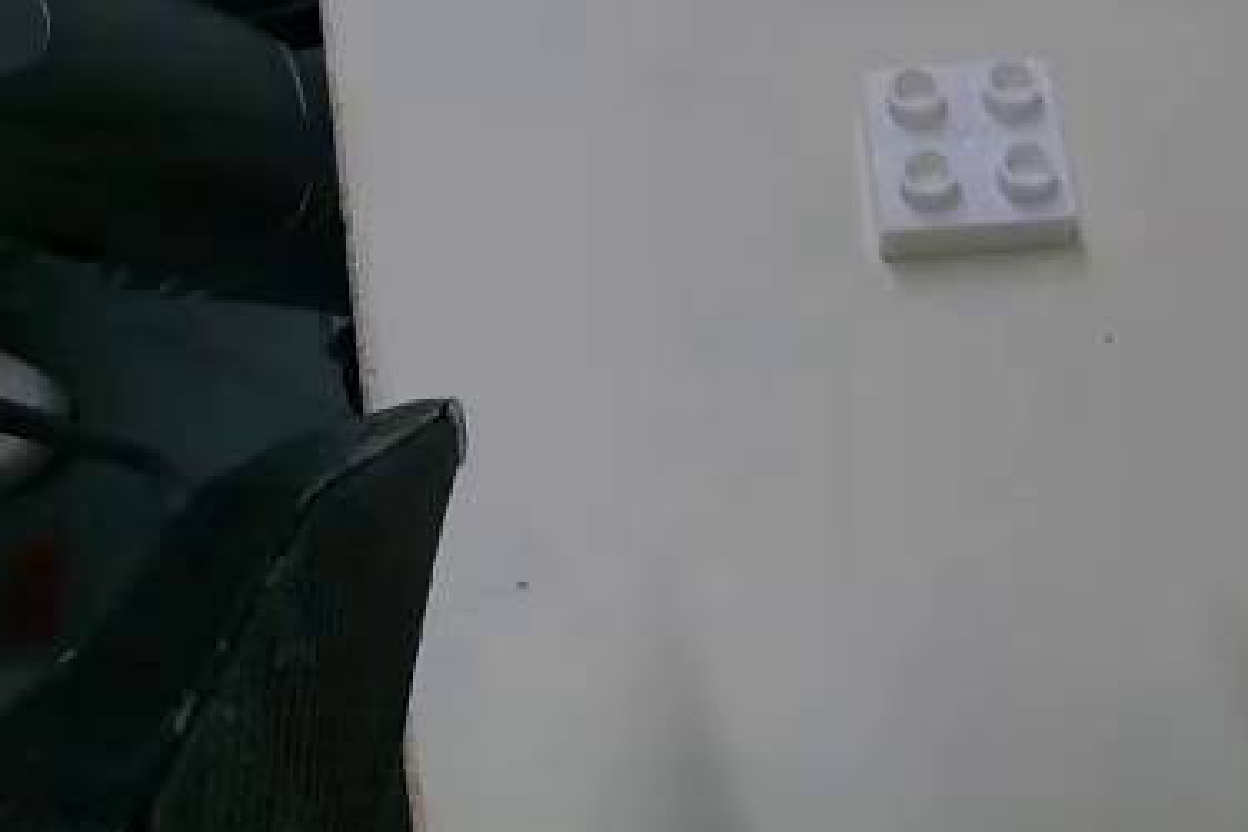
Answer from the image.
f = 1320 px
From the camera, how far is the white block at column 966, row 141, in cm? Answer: 21.4 centimetres
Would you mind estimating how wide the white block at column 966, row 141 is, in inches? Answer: 1.2 inches
